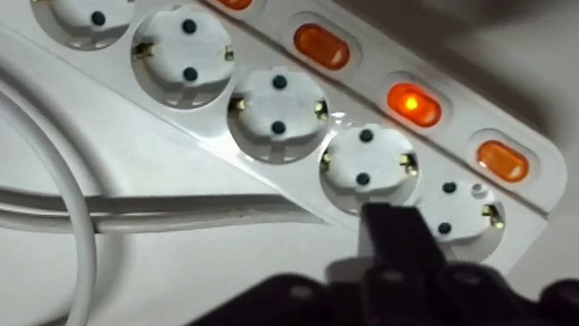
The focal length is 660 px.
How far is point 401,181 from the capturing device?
0.275 metres

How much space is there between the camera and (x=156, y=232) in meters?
0.297

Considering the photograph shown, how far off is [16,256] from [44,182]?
0.144 feet

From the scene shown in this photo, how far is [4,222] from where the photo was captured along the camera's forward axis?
29.4cm

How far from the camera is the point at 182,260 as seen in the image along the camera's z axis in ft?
1.044

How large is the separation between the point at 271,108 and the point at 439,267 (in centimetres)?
14.6

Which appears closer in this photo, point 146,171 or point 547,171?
point 547,171

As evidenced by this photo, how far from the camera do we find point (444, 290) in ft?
0.410

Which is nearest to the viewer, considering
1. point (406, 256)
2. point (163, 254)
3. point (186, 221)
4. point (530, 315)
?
point (530, 315)

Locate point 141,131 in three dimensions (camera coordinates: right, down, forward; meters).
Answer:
(-0.067, -0.014, 0.297)

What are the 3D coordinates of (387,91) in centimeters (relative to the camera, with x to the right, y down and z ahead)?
(3.7, -2.7, 25.2)

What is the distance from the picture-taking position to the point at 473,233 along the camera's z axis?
0.278m

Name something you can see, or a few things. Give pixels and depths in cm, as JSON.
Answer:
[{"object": "lit switch", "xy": [414, 104], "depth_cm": 25.3}]

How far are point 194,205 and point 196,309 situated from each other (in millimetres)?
57

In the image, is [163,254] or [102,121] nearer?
[102,121]

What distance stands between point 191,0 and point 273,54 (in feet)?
0.117

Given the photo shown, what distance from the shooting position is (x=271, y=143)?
0.273 metres

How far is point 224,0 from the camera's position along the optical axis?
0.789ft
